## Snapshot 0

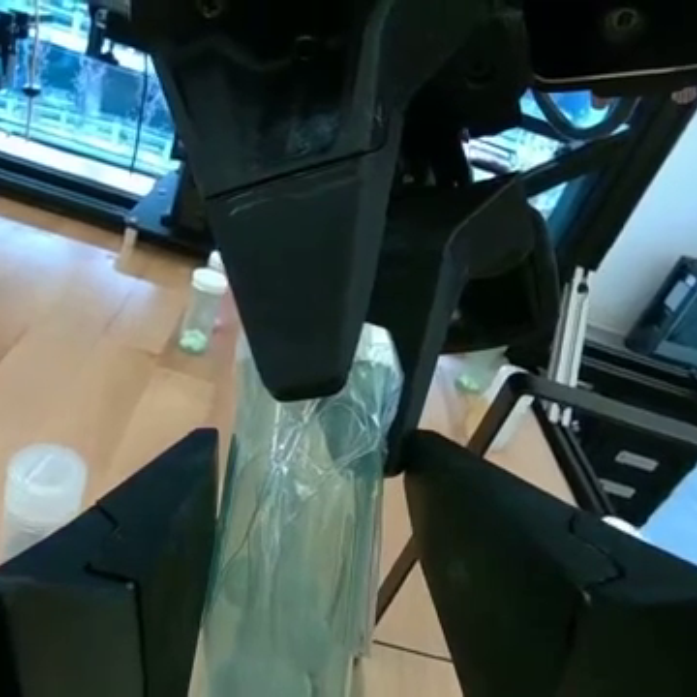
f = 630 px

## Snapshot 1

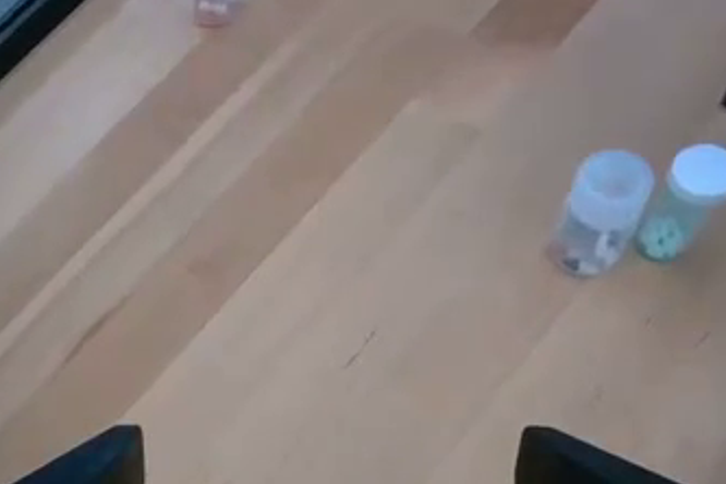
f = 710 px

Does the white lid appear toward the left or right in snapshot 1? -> right
